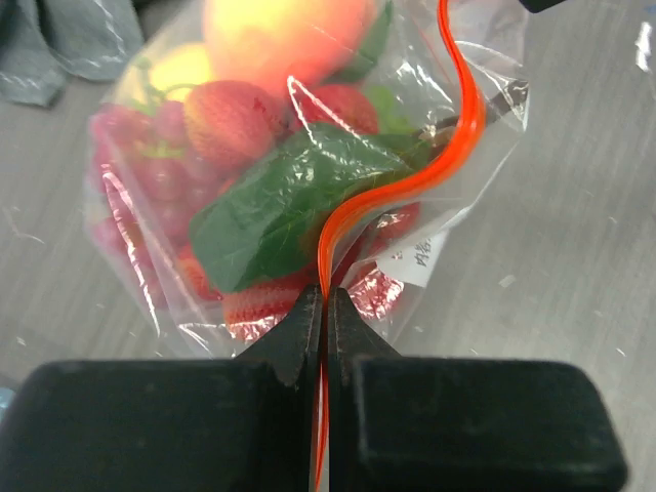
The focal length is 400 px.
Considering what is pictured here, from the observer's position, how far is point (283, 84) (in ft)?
0.479

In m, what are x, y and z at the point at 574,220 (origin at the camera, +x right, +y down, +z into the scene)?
(0.149, -0.016, 0.241)

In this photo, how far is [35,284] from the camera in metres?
0.320

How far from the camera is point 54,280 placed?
316 millimetres

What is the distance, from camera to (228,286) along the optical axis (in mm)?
134

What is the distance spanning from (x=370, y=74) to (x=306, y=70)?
0.023 m

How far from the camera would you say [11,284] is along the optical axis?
1.065 feet

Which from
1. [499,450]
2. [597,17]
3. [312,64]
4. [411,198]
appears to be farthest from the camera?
[597,17]

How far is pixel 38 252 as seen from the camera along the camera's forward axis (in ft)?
1.064

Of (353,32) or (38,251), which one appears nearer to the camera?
(353,32)

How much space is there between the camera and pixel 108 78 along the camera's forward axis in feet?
1.101

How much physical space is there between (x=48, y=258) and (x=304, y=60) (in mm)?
290

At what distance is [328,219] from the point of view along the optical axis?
0.410ft

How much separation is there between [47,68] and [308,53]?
1.084 feet

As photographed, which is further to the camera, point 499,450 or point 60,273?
point 60,273

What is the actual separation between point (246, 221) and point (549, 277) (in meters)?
0.194

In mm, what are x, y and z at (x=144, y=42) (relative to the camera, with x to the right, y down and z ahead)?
(-152, -169, 327)

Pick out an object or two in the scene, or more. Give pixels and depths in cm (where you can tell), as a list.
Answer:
- small white printed label (422, 256)
- zipper (451, 154)
- zip-top bag (128, 241)
- broad green leaf (277, 200): 12.6 cm
